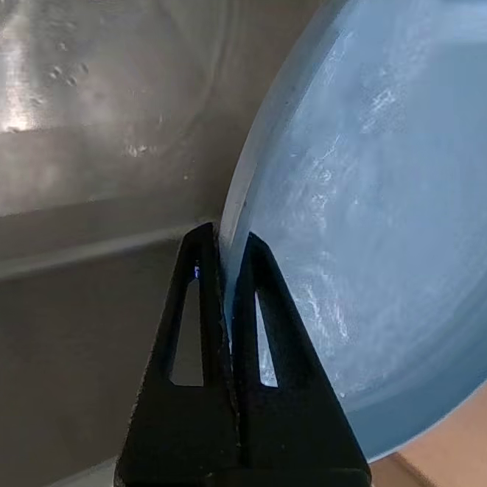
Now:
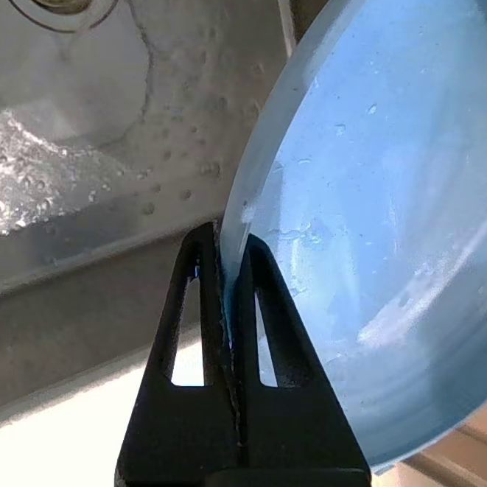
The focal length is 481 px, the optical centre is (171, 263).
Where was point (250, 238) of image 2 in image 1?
on the gripper
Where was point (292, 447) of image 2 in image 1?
on the gripper
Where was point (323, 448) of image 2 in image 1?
on the gripper
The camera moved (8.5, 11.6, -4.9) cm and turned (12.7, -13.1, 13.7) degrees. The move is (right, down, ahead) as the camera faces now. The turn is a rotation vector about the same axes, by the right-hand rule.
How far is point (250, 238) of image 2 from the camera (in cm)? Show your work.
Same point in image 1: it moves with the camera, so can't triangulate
Estimated depth ≈ 12.0 cm
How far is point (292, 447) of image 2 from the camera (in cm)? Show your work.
Same point in image 1: it moves with the camera, so can't triangulate
Estimated depth ≈ 7.5 cm
